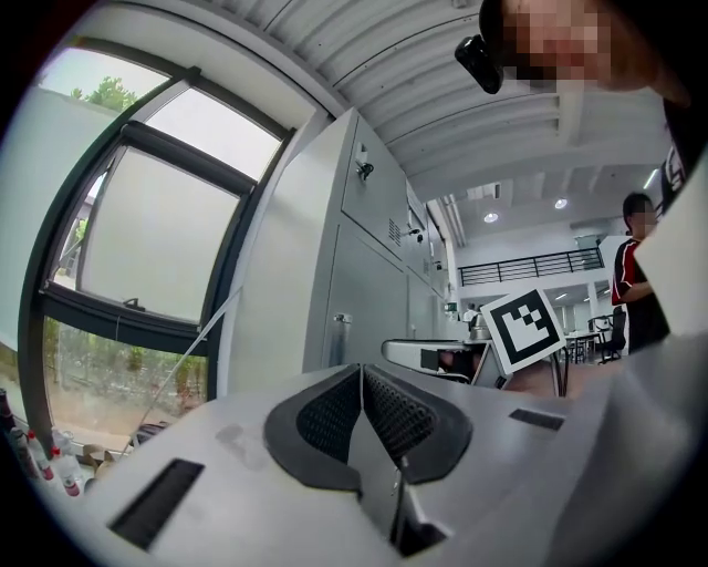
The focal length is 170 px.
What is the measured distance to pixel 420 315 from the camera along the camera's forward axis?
1.782 ft

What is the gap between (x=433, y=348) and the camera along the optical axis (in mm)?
167

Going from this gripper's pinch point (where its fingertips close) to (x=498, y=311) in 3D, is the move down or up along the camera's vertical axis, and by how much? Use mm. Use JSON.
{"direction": "up", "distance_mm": 27}

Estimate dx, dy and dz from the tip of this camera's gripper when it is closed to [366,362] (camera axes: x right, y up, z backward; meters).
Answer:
(0.009, -0.093, -0.179)

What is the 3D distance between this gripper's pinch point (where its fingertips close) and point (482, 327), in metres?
0.13

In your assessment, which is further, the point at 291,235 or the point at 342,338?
the point at 291,235

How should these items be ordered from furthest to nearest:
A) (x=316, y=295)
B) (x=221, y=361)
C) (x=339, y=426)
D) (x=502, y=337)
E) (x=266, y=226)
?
(x=221, y=361)
(x=266, y=226)
(x=316, y=295)
(x=502, y=337)
(x=339, y=426)

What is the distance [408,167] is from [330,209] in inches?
75.33

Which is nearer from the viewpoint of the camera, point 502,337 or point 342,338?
point 502,337

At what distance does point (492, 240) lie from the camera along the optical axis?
524.7 centimetres

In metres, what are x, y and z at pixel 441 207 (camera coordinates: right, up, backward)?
(2.690, 2.401, -4.738)

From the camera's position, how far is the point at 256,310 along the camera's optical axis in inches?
13.61

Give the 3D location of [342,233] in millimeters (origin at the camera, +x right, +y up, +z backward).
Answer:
(-26, 85, -278)

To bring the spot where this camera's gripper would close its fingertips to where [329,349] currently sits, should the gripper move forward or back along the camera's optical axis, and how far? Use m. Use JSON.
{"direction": "forward", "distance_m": 0.118}

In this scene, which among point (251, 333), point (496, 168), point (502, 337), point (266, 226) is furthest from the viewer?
point (496, 168)

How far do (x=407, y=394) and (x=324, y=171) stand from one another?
15.44 inches

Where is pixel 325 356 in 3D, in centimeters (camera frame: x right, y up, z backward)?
(-4.4, -10.3, -22.2)

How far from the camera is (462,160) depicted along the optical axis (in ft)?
4.41

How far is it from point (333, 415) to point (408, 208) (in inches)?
25.70

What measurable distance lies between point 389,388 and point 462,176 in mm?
2021

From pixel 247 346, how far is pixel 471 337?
429 millimetres

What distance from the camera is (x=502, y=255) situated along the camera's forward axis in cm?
493.0

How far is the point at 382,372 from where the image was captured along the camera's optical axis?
0.09 metres

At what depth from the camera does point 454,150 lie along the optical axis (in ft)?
4.24

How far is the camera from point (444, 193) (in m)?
1.58

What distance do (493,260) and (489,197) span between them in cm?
232.3

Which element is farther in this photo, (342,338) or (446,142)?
(446,142)
